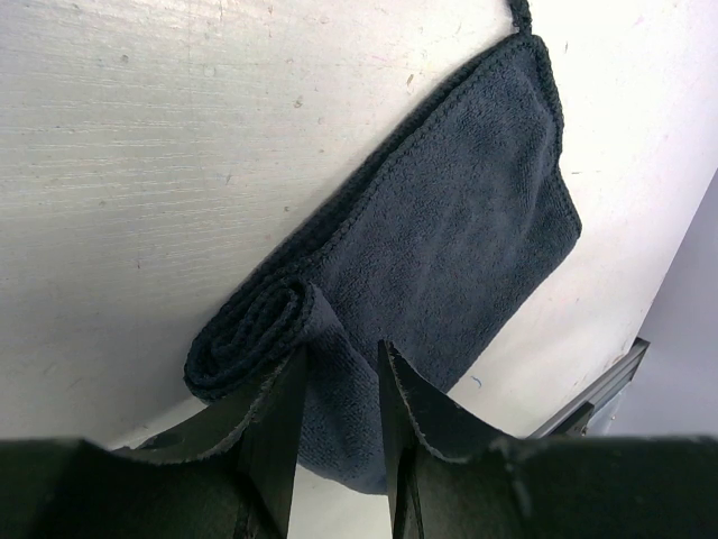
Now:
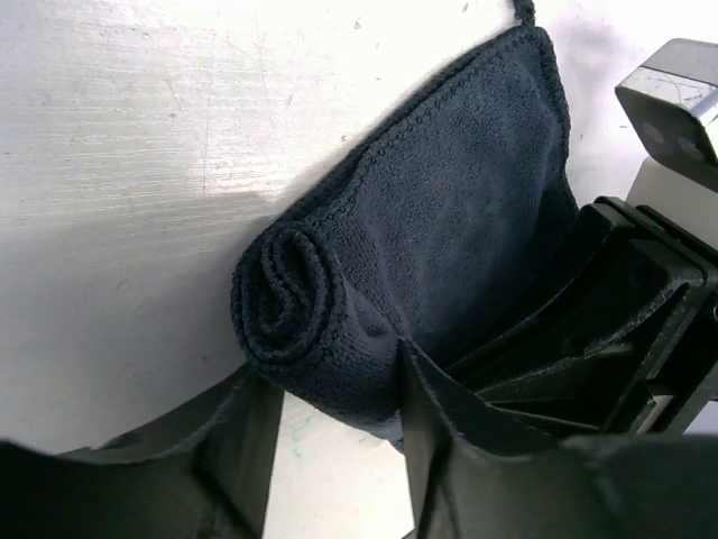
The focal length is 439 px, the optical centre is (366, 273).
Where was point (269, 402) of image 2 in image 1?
on the gripper
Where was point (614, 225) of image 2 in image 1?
moved
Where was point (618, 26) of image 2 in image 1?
[566, 84]
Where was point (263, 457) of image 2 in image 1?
on the gripper
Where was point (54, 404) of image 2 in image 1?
out of view
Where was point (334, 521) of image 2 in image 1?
out of view
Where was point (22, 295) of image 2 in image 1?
out of view
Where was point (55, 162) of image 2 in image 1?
out of view
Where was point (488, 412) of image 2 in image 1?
on the gripper
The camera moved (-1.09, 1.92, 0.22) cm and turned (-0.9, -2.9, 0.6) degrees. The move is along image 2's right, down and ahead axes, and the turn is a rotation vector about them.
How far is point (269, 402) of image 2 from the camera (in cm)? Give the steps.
Match in image 1: it moves with the camera, so can't triangulate
Depth ≈ 12.4 cm
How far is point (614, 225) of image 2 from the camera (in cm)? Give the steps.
Match in image 1: it moved, so can't triangulate
Depth ≈ 16.2 cm
